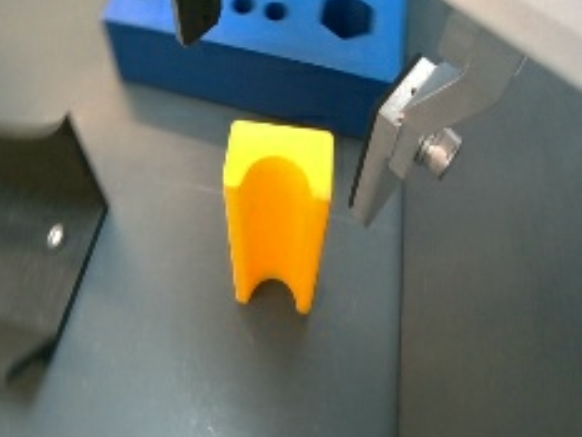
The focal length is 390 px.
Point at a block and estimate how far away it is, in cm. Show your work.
Position in the image: (277, 179)
Endpoints: (227, 211), (326, 223)
Size in the image = sqrt((326 - 227)**2 + (223 - 211)**2) = 100 px
Actual size ~ 4.6 cm
Distance from the camera = focal length * actual size / size in the image = 390 * 4.6 / 100 = 17.9 cm
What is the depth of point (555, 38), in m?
0.061
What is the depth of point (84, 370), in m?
0.235
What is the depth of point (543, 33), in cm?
6.1
